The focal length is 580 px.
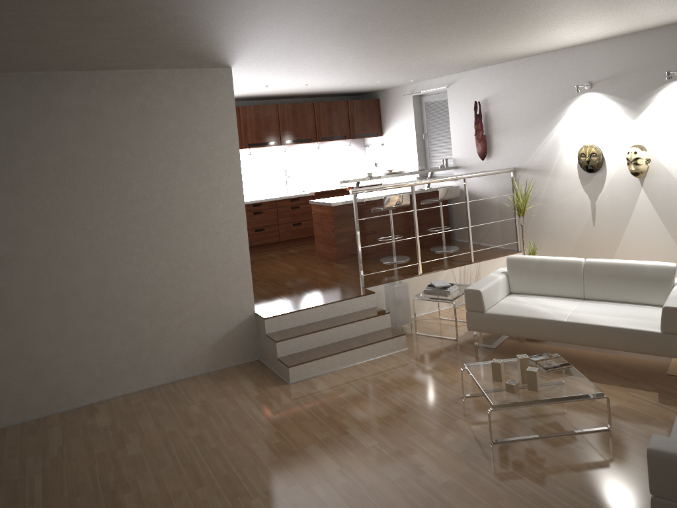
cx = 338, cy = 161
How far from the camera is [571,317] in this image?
4787 mm

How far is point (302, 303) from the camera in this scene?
226 inches

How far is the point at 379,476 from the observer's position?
345cm

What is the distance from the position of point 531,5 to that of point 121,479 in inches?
160

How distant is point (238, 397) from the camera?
4.75 meters

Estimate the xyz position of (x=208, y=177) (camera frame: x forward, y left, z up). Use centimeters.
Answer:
(538, 121, -15)

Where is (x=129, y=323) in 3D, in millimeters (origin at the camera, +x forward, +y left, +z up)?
(5036, 1815, -1407)

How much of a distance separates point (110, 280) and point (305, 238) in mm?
4393

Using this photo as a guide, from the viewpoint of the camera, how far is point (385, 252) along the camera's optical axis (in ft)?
25.5

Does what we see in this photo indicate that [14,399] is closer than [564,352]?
Yes

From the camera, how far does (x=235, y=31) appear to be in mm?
3838

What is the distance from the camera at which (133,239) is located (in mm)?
5059

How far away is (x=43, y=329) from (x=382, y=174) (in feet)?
14.4

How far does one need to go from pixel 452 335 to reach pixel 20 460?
3.77 metres

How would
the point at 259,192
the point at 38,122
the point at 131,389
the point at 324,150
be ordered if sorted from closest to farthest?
the point at 38,122
the point at 131,389
the point at 259,192
the point at 324,150

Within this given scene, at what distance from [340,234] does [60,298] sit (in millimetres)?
3542

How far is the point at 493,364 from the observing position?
4.03 metres

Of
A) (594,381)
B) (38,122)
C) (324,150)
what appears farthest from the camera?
(324,150)

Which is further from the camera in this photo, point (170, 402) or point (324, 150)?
point (324, 150)

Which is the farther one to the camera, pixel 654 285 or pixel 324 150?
pixel 324 150

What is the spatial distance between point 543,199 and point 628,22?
2.49 m

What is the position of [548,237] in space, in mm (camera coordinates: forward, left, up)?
(6801, -2466, -890)

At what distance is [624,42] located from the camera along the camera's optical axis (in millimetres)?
5707
